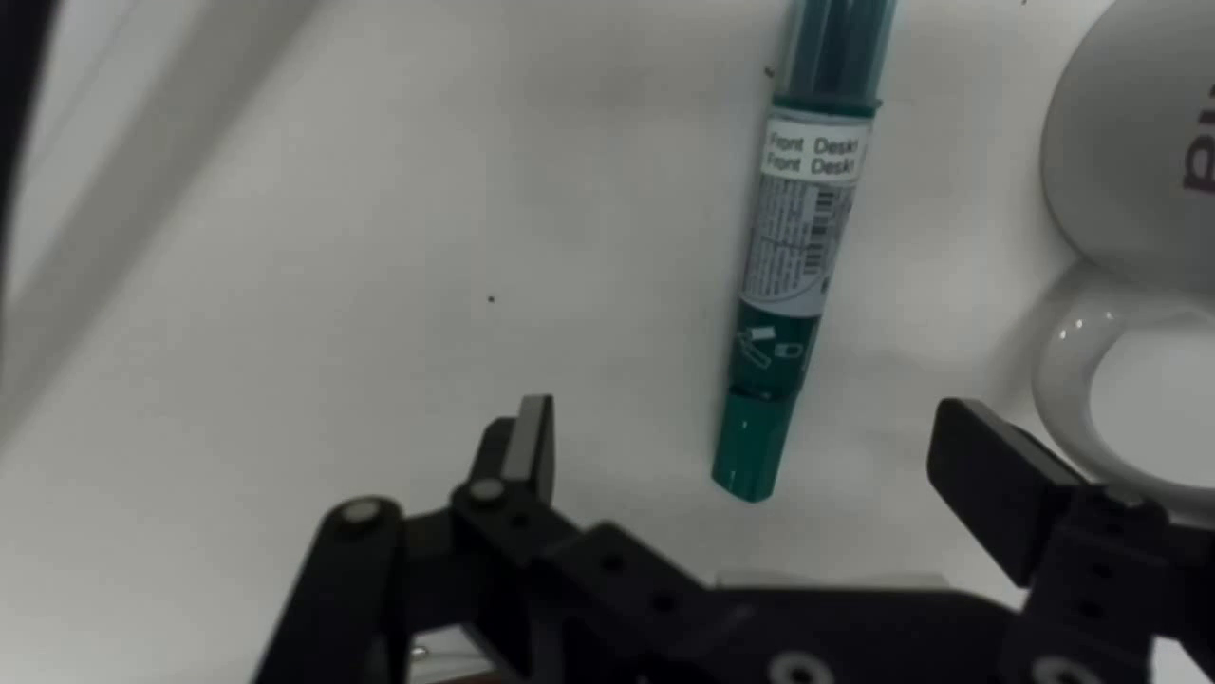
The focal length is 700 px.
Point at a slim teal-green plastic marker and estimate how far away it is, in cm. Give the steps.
Location: (794, 248)
Edges: (747, 238), (838, 253)
Size in pixels = sqrt((838 - 747)^2 + (253 - 238)^2) = 92 px
Physical size ≈ 2.2 cm
Distance from the camera = focal length * physical size / size in pixels = 700 * 2.2 / 92 = 16.7 cm
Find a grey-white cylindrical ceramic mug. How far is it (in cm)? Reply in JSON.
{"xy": [1138, 171], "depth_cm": 14.4}
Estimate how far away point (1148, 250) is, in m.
0.148
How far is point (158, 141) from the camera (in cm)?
17.5
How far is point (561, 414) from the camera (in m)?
0.209
